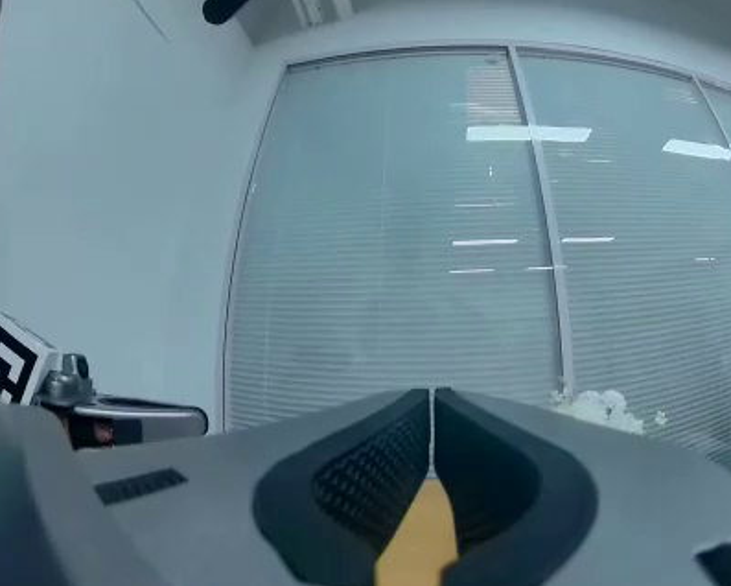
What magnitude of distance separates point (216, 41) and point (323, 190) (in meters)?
0.994

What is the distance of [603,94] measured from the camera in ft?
2.278

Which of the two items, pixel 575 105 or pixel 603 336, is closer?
pixel 603 336

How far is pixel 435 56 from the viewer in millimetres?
923

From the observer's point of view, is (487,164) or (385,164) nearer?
(487,164)

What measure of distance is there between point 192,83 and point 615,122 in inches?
69.13

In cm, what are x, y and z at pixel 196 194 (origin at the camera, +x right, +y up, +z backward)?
(-71.8, 38.2, -107.4)

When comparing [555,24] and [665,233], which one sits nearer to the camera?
[665,233]

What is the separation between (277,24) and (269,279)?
1507 mm

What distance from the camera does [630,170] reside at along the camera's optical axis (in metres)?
0.641

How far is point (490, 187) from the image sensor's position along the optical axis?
789 mm

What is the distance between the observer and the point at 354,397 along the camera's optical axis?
2.706ft

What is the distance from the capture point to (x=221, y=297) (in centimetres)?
96.6

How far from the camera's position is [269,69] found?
1.123 meters

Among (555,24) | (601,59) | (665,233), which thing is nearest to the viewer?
(665,233)

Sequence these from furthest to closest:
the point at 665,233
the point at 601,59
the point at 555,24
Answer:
the point at 555,24 > the point at 601,59 > the point at 665,233

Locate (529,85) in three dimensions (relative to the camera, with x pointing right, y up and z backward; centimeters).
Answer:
(61.8, 82.3, -79.1)

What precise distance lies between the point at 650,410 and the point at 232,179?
1669 mm

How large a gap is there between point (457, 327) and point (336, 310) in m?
0.369

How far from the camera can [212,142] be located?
110.7cm

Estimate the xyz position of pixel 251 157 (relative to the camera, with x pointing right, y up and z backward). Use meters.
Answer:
(-0.476, 0.522, -1.037)

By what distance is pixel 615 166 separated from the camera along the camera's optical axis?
0.660 metres

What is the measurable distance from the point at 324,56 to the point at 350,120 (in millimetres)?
451
